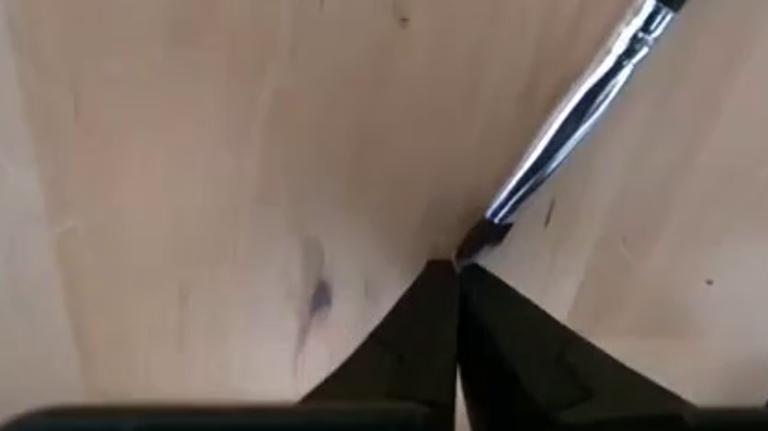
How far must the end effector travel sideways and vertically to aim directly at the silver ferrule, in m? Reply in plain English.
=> The sideways and vertical offset from the gripper's axis to the silver ferrule is 0.017 metres to the right and 0.038 metres up.
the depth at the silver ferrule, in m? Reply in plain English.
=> As far as I can tell, the silver ferrule is 0.085 metres from the camera.
